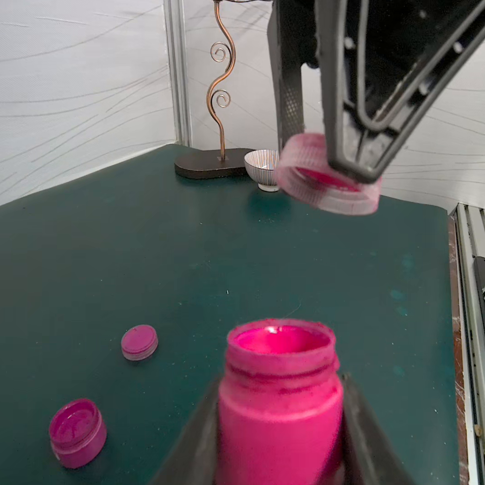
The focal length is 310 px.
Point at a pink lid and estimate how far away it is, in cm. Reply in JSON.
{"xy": [140, 339], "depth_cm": 31.1}
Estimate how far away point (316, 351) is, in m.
0.073
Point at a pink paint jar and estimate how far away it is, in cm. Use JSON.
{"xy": [280, 392], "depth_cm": 7.0}
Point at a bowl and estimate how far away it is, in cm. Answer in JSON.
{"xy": [255, 159], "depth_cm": 66.2}
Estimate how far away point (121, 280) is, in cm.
39.2
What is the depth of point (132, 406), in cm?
26.6
